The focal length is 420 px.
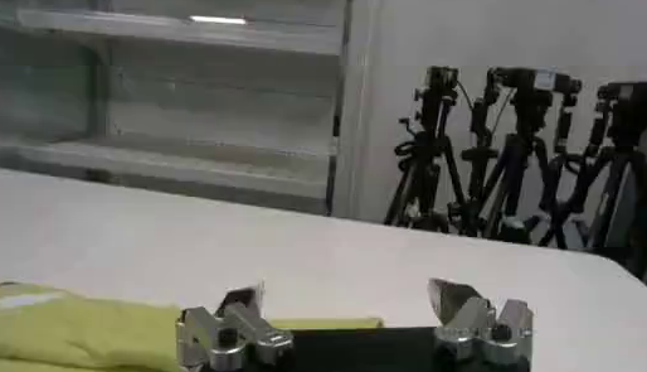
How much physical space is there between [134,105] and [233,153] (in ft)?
1.464

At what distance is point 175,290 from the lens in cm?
38.1

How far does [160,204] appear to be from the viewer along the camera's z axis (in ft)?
2.039

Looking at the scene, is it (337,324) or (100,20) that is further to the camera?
(100,20)

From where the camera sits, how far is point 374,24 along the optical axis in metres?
1.503

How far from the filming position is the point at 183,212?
1.964ft

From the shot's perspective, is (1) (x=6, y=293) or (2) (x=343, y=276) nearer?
(1) (x=6, y=293)

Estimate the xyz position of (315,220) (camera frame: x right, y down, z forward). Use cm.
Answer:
(-1.2, 5.1, 61.9)

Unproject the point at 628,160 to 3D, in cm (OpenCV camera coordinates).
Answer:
(83.3, -6.9, 109.6)

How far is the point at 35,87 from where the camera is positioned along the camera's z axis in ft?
4.215

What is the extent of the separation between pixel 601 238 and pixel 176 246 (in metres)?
1.087

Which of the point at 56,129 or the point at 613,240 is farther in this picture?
the point at 56,129

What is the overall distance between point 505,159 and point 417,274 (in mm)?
834

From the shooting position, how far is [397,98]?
5.022ft

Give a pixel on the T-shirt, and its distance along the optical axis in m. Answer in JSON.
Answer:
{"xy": [48, 342], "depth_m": 0.289}

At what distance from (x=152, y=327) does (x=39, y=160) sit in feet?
3.782

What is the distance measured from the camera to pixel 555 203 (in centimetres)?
122.1

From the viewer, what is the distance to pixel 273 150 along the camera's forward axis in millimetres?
1477
